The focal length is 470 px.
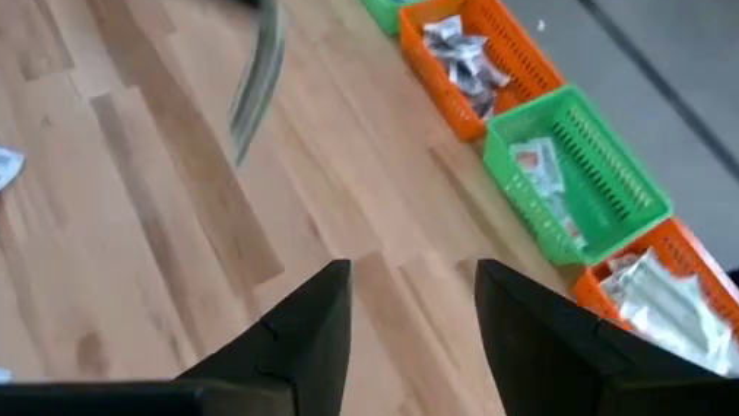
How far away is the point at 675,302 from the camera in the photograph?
0.383 meters

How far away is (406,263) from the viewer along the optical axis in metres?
0.418

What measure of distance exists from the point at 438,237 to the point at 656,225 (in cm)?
19.6

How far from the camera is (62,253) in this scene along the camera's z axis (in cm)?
37.6

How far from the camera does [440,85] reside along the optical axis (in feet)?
1.492

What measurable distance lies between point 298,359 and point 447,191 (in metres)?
0.401

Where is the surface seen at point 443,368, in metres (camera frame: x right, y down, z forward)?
(0.060, 0.130, 0.387)

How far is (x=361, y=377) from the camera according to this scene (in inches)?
14.75

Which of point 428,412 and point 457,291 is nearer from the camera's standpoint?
point 428,412

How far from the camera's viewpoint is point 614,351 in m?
0.064

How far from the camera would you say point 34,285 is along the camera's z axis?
363 millimetres

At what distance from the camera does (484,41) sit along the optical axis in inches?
19.04

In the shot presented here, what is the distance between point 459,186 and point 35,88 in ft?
1.323

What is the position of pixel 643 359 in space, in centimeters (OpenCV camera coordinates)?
(3.6, 2.0, 6.1)

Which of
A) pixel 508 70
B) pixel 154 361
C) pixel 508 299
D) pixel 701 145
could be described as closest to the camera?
pixel 508 299

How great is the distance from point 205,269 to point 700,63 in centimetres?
213.7

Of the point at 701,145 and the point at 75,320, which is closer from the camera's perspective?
the point at 75,320

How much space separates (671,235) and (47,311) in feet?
1.702

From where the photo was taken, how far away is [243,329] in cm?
37.6

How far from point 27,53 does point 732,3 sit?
2.600 meters

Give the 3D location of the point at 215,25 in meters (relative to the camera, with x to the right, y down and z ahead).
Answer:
(-0.161, -0.191, 0.489)

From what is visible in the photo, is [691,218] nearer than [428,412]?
No

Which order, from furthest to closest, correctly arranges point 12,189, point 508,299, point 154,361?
point 12,189
point 154,361
point 508,299
